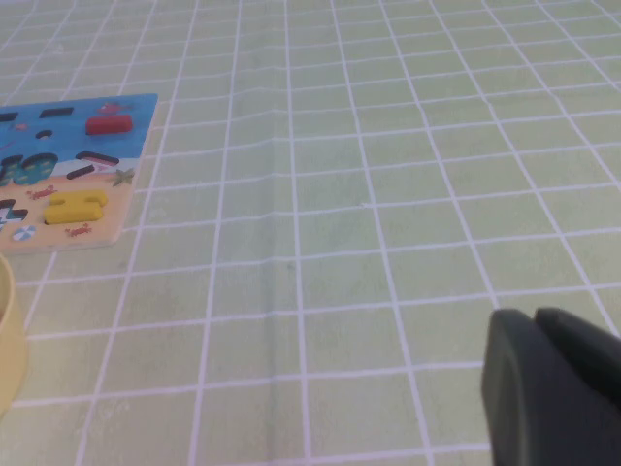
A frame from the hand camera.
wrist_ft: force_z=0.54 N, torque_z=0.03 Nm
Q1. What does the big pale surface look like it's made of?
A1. Glazed ceramic tile

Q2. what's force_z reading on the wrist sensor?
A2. force_z is reading 0.54 N.

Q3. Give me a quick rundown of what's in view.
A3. Mostly an empty pale tiled surface with light grout lines. On the left there's a flat board with a blue and sandy beach-style picture, with a red piece and a yellow piece on it. A tan curved edge pokes in at the lower left, and a dark, blurry gripper part is at the lower right.

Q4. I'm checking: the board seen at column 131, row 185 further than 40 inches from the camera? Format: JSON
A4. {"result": false}

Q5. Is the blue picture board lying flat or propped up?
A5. It's lying flat on the surface.

